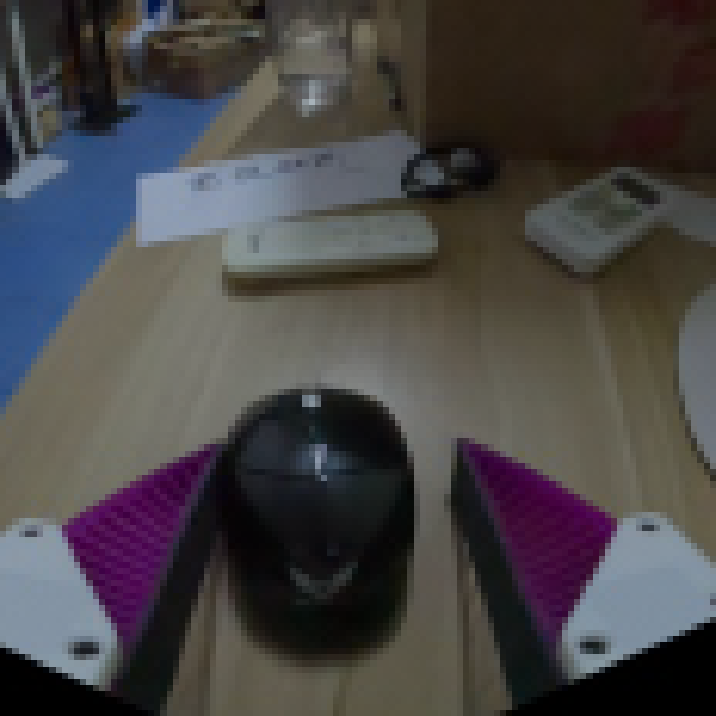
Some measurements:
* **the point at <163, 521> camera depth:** 12.3 centimeters
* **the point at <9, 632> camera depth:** 6.9 centimeters
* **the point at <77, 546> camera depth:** 10.3 centimeters
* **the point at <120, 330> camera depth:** 26.4 centimeters
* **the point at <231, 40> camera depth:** 227.4 centimeters
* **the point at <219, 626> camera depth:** 16.8 centimeters
